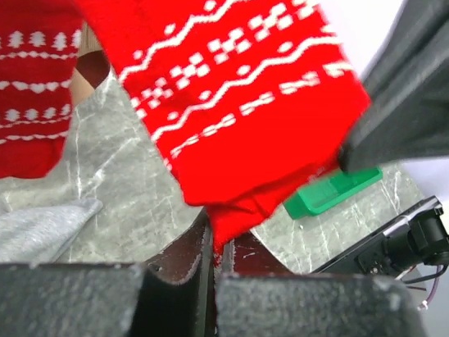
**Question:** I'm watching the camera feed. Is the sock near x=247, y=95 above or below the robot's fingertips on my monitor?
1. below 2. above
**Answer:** 2.

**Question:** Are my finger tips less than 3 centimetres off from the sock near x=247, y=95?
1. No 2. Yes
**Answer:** 1.

